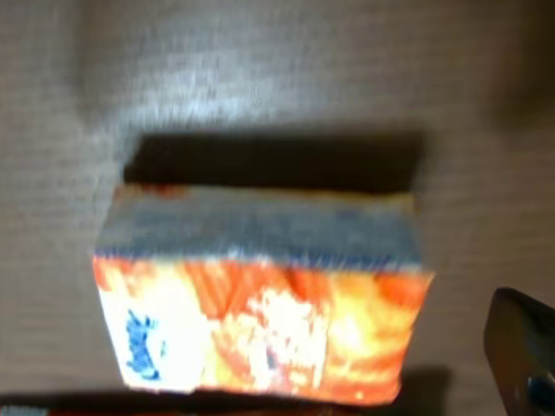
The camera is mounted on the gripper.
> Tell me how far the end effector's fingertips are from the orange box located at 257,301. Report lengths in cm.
approximately 1.8 cm
